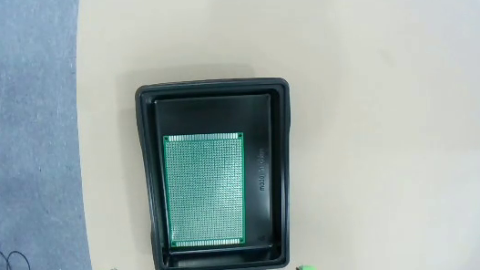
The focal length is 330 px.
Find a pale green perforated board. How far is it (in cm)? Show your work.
Position in the image: (204, 164)
Edges: (203, 134), (208, 245)
Apparent size = sqrt((208 - 203)^2 + (245 - 134)^2) = 111 px
Real size: about 11.8 cm
Depth = focal length * real size / apparent size = 330 * 11.8 / 111 = 35.1 cm
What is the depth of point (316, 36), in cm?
30.4
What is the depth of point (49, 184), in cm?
120.8
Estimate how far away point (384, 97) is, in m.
0.32
